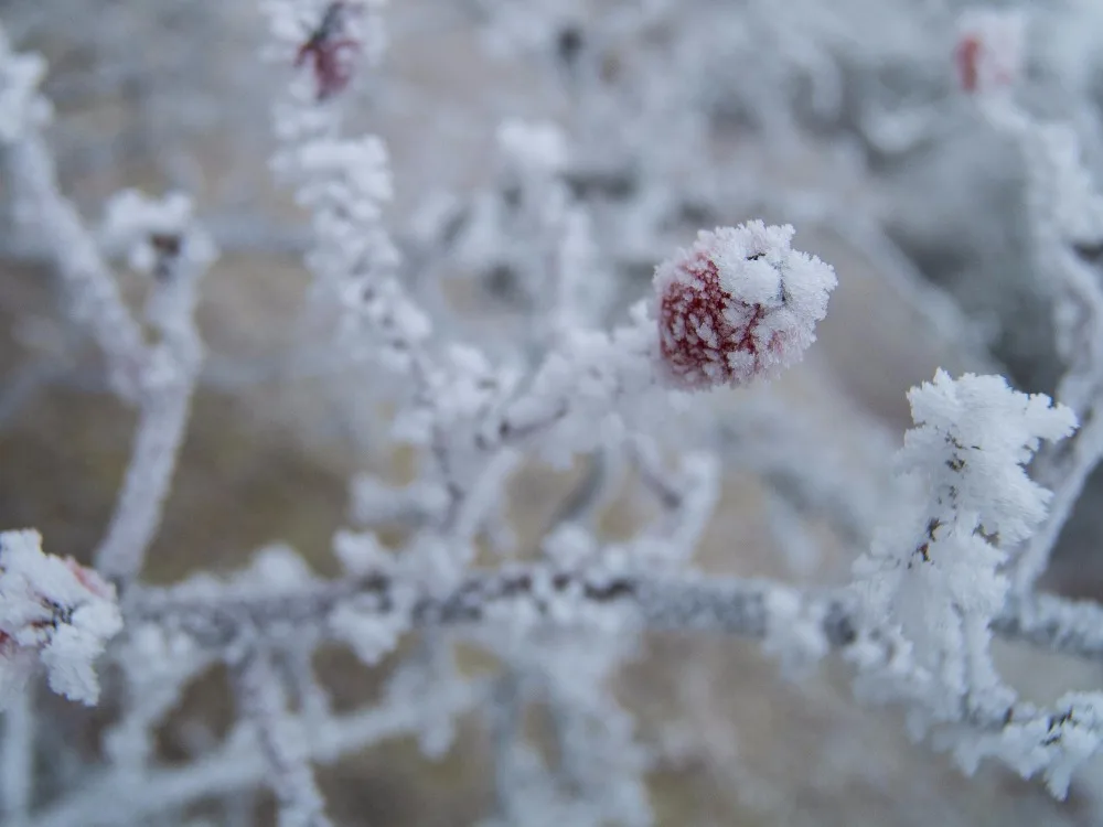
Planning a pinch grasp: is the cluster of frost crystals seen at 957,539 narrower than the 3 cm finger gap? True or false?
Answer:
True
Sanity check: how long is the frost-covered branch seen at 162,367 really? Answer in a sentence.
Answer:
It comes to about 4.3 cm.
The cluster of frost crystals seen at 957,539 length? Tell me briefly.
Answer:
2.8 cm.
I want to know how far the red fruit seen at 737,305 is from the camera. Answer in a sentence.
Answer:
That's 7.9 cm.
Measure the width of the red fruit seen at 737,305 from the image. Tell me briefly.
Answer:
Around 1.2 cm across.
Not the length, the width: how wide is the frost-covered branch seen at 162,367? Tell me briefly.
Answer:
Best guess: 0.6 cm.
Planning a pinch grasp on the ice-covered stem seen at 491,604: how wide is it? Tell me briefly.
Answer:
Probably around 0.5 cm.
